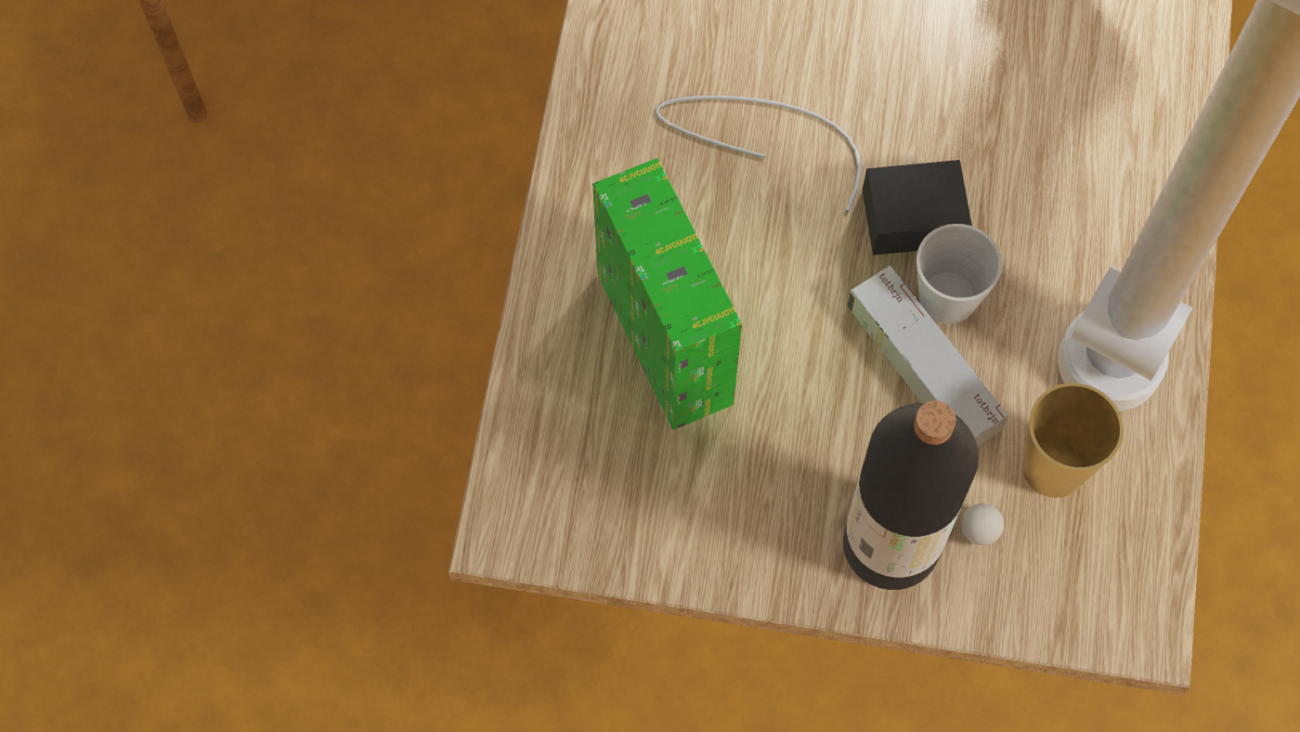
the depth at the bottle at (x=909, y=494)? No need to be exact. About 1.6 m.
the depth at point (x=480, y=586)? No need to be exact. About 2.6 m.
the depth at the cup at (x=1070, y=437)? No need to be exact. About 1.9 m.
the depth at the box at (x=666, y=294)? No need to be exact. About 1.7 m.
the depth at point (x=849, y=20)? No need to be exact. About 2.1 m.
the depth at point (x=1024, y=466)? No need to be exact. About 1.9 m.
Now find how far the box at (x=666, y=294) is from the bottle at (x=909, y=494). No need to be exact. About 0.3 m.
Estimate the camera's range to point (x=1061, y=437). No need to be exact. About 1.9 m.
